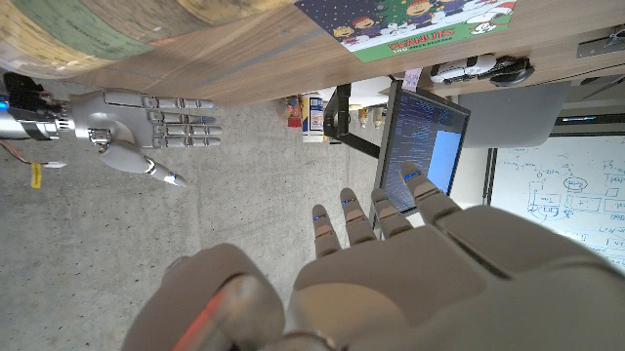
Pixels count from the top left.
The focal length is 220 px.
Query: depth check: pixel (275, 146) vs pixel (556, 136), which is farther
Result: My answer is pixel (556, 136).
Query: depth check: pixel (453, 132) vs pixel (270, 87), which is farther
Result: My answer is pixel (453, 132).
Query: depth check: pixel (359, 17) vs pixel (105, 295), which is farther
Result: My answer is pixel (105, 295).
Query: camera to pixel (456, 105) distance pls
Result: Looks like 81.7cm.
